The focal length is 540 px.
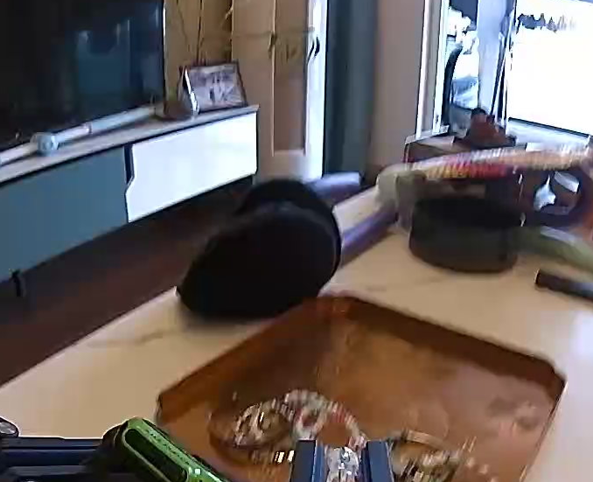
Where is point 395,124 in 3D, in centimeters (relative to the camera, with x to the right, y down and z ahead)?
(42.9, -52.1, 232.0)

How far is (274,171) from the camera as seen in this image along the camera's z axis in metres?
2.055

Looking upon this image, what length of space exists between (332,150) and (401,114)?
13.31 inches

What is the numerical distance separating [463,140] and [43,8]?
1157 mm

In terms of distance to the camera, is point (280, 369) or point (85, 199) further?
point (85, 199)

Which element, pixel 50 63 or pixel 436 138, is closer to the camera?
pixel 436 138

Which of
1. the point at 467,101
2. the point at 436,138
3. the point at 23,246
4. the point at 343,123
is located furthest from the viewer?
the point at 467,101

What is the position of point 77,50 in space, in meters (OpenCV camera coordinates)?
(-0.635, -0.567, 1.407)

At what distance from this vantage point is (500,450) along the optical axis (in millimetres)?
348

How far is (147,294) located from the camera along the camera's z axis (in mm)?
1459

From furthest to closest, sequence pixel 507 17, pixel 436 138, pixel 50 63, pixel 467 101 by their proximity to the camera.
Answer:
pixel 507 17, pixel 467 101, pixel 50 63, pixel 436 138

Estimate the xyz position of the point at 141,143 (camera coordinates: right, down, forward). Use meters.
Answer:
(-0.443, -0.287, 1.483)

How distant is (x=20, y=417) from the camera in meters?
0.382

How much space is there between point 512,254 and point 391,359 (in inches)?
10.45

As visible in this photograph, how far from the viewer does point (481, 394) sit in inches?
16.20

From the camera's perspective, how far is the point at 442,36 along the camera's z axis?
7.234 ft

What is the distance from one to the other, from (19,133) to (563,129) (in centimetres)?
328.2

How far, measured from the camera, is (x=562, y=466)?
1.079ft

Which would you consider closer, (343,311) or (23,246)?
(343,311)

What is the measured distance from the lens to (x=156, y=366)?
45.4 centimetres

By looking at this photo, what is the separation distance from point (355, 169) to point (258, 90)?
0.660m

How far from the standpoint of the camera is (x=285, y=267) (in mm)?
496

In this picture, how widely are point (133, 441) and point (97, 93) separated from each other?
155.1 cm
